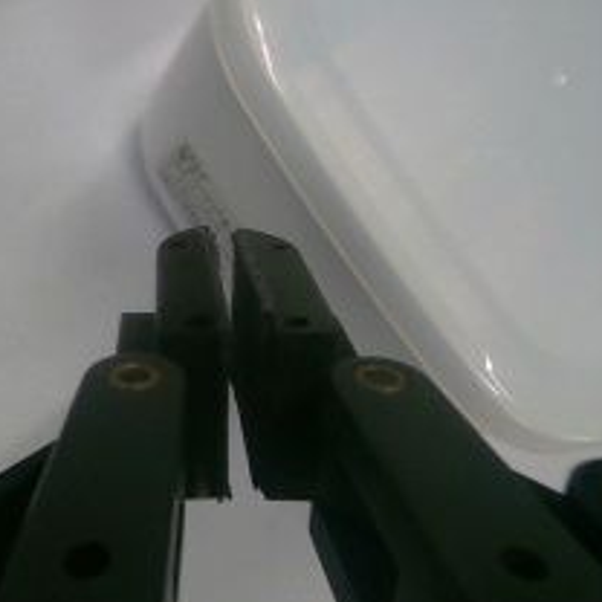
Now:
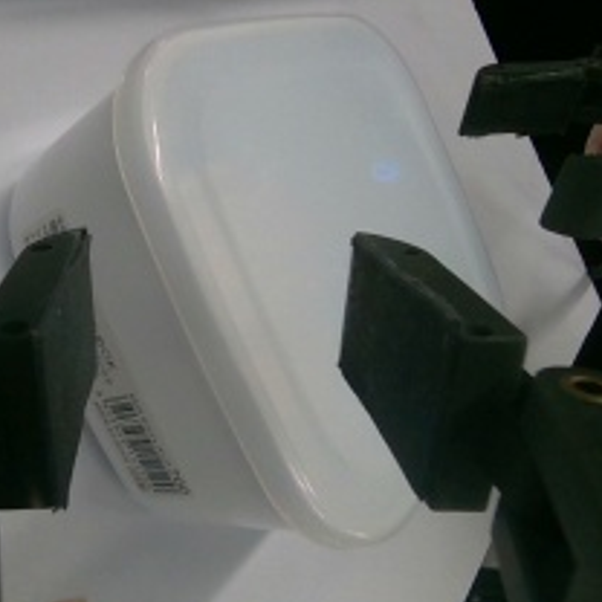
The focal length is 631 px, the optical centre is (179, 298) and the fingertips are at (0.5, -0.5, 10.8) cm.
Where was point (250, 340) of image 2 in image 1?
[411, 240]
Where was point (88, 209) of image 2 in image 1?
[209, 130]
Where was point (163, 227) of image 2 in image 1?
[288, 133]
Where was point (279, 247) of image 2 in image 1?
[434, 124]
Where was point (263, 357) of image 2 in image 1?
[430, 257]
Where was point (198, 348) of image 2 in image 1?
[353, 258]
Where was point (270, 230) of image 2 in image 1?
[420, 105]
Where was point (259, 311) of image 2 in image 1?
[417, 205]
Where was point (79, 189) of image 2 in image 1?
[197, 110]
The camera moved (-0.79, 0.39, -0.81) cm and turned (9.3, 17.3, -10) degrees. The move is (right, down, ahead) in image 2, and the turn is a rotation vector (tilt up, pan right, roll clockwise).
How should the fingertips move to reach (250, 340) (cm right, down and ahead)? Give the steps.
Same point in image 1: (411, 240)
Lens distortion: small
Corrected for the turn = (411, 240) rotated by (-9.3, -17.3, 10) degrees = (209, 366)
Parallax in x = 209 - 250 = -41 px
Pixels from centre = 209 - 179 = 30 px
Depth = (focal length · move right - pixels from centre · move ahead) / parallax = (631 · (-0.79) - 30 · (-0.81)) / (-41) = (-498.49 - (-24.3)) / (-41) = -474.19 / (-41) = 11.6 cm
Right of the camera = (x - centre x) · depth / focal length = (250 - 179) · 11.6 / 631 = 1.3 cm
Down from the camera = (y - centre y) · depth / focal length = (340 - 298) · 11.6 / 631 = 0.8 cm
From the fingertips = (right, down, depth) - fingertips = (1.3, 0.8, 11.6) - (0.5, -0.5, 10.8) = (0.8, 1.3, 0.8) cm
Would the fingertips close on that exact spot? maybe
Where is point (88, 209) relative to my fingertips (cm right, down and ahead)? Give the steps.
Same point in image 1: (209, 130)
Lens distortion: small
Corrected for the turn = (209, 130) rotated by (-9.3, -17.3, 10) degrees = (38, 224)
Parallax in x = 38 - 88 = -50 px
Pixels from centre = 38 - 179 = -141 px
Depth = (focal length · move right - pixels from centre · move ahead) / parallax = (631 · (-0.79) - (-141) · (-0.81)) / (-50) = (-498.49 - 114.21) / (-50) = -612.7 / (-50) = 12.3 cm
Right of the camera = (x - centre x) · depth / focal length = (88 - 179) · 12.3 / 631 = -1.8 cm
Down from the camera = (y - centre y) · depth / focal length = (209 - 298) · 12.3 / 631 = -1.7 cm
From the fingertips = (right, down, depth) - fingertips = (-1.8, -1.7, 12.3) - (0.5, -0.5, 10.8) = (-2.3, -1.2, 1.5) cm
Would the fingertips close on that exact spot? no
